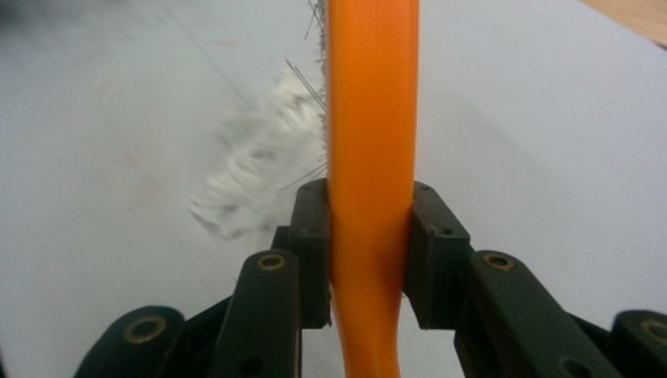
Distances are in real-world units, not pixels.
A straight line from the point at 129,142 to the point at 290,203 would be 0.130 m long.
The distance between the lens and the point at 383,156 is 0.085 m.
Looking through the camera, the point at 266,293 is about 0.062 m away.
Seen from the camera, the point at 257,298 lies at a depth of 0.061 m.
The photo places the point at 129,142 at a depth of 0.246 m.
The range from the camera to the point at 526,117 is 0.250 m.
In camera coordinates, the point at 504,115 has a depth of 0.251 m.
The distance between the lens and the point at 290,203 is 0.219 m.
